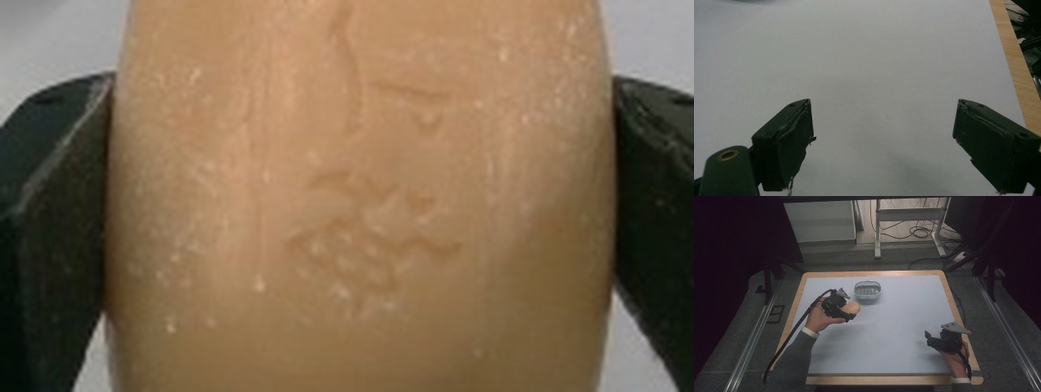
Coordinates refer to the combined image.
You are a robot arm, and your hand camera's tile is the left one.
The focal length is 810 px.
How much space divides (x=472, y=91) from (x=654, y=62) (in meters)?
0.165

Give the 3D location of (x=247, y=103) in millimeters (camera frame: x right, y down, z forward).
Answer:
(-10, -9, 78)

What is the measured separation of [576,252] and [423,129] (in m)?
0.021

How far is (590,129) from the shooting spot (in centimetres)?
8.7

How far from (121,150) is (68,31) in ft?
0.509

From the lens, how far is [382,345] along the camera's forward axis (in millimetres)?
76

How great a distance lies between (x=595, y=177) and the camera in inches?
3.43

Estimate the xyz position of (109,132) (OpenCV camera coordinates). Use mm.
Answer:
(-27, -7, 91)

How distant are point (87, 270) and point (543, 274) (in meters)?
0.047

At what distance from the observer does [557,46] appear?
0.277 ft

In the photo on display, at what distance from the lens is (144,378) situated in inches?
3.22

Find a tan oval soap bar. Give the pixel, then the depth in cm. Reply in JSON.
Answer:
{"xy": [359, 192], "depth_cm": 7.6}

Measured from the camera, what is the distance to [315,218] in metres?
0.076

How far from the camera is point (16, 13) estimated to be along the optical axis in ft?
0.741

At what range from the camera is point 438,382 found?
0.077 metres
